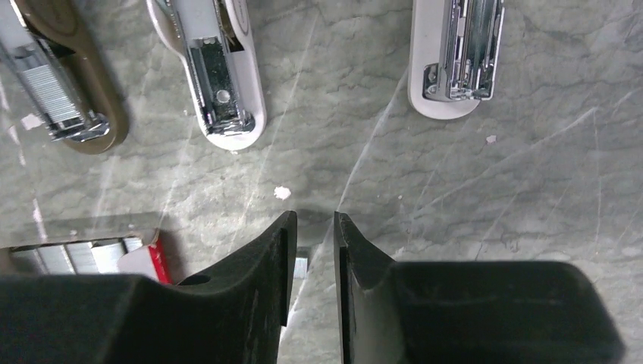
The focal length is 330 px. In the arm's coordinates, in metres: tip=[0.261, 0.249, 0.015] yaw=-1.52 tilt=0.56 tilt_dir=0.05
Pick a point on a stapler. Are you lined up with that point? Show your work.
Stapler: at (50, 56)
Going straight down, the gripper lands at: (315, 213)
Gap right in the picture ≈ -0.093 m
Gap up in the picture ≈ 0.071 m
Picture right, in the arm's axes = (cos(yaw), sin(yaw)) = (cos(-1.52), sin(-1.52)) = (0.051, -0.999)
Picture up, in the arm's axes = (-sin(yaw), cos(yaw)) = (0.999, 0.051)
Move = gap right × picture right + gap up × picture up = -0.093 × (0.051, -0.999) + 0.071 × (0.999, 0.051) = (0.066, 0.097) m
New position = tip + move = (0.261, 0.249) + (0.066, 0.097) = (0.327, 0.346) m
Distance to move = √(0.066² + 0.097²) = 0.117 m
Lined up (within 0.02 m)? 0.117 ≥ 0.02, so no
